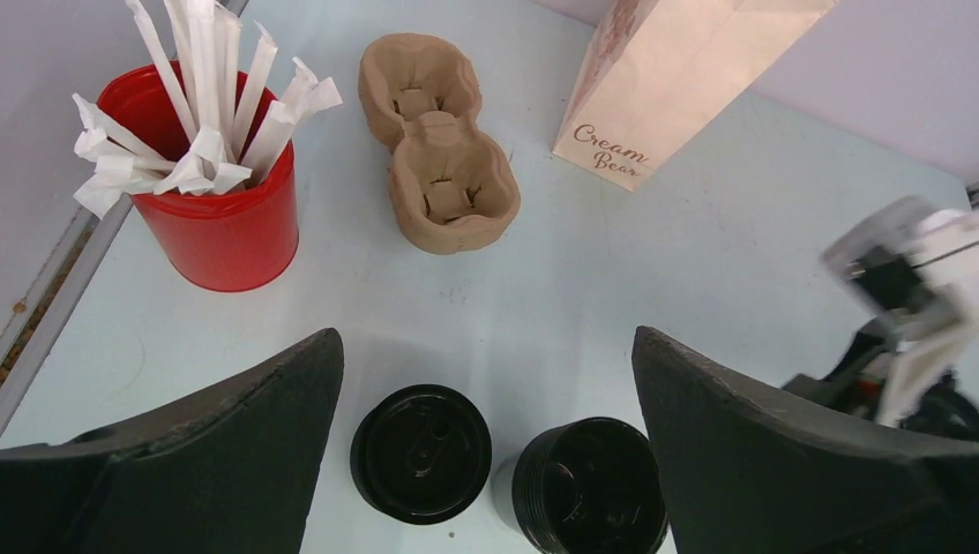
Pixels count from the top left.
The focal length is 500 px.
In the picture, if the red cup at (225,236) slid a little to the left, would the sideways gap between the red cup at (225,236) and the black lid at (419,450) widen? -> yes
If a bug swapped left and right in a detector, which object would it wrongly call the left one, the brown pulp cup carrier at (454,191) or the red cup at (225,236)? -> the brown pulp cup carrier
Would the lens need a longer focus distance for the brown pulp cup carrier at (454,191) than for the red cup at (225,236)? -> yes
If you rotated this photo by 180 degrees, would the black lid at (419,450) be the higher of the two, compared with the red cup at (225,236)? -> yes
